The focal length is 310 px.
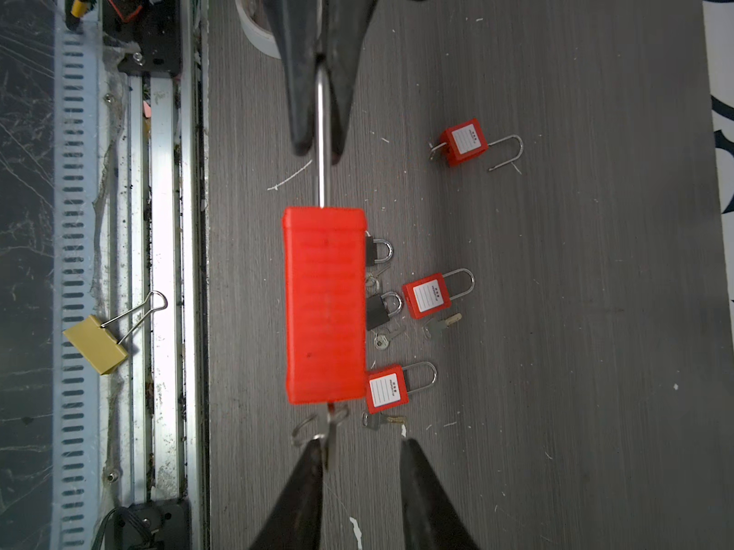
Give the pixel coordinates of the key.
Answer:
(332, 416)

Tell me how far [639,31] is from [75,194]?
2.467ft

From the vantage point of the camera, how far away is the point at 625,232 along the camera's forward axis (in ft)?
1.408

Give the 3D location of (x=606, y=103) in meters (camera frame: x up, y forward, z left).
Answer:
(0.226, 0.438, -0.336)

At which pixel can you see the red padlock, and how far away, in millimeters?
[325,304], 77 millimeters

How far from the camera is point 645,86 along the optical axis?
0.453m

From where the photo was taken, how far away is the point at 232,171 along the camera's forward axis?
1.123 ft

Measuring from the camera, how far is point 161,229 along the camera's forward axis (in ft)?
1.064

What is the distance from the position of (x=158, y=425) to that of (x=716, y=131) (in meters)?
0.838

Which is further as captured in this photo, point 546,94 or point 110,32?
point 546,94

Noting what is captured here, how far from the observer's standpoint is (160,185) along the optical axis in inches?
12.89

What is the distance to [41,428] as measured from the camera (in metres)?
0.290

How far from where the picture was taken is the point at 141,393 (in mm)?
310

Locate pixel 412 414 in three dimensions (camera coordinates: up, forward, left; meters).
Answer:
(-0.153, 0.359, -0.052)

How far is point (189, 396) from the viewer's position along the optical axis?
1.045 feet

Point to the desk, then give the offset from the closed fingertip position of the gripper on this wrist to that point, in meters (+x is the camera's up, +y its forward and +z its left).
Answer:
(564, 381), offset (-0.077, 0.303, -0.254)

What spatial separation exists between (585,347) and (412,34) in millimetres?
438

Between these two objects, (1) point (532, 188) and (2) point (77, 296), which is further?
(1) point (532, 188)

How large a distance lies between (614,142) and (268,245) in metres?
0.488
